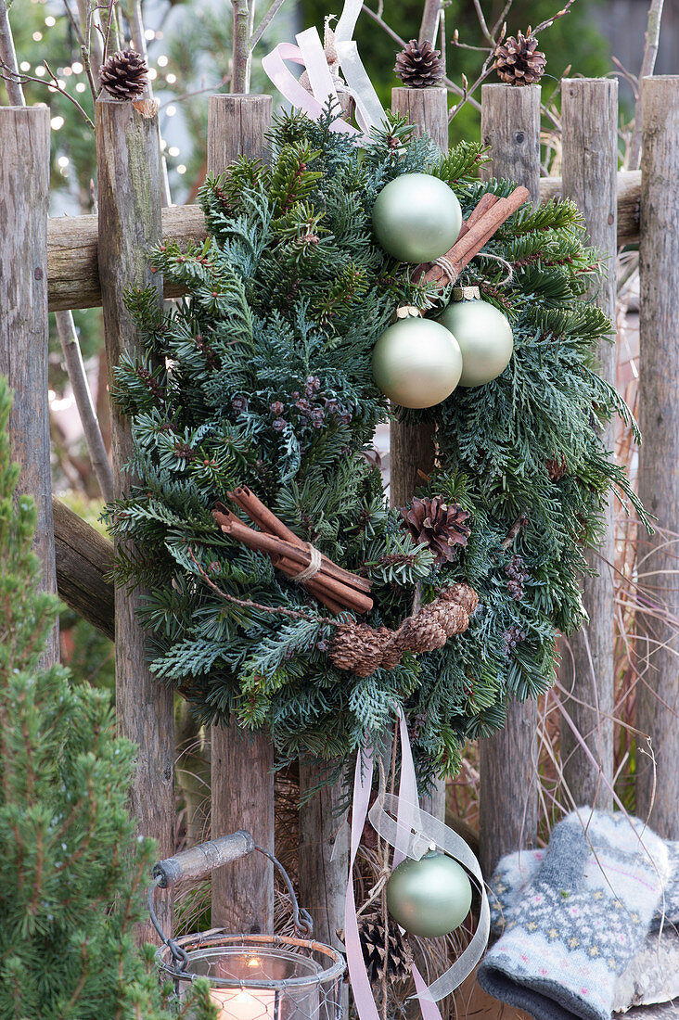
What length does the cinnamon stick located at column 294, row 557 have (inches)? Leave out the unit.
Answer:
4.7
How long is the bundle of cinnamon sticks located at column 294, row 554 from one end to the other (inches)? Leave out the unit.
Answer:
4.7
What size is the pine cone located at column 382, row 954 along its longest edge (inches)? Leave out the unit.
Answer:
2.1
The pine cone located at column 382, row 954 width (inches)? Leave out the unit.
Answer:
1.4
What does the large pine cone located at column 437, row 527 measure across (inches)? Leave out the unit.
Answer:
1.8
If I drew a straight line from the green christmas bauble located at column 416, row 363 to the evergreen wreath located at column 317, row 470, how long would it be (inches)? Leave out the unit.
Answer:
3.8
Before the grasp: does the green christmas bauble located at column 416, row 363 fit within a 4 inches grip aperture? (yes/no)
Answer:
Yes.
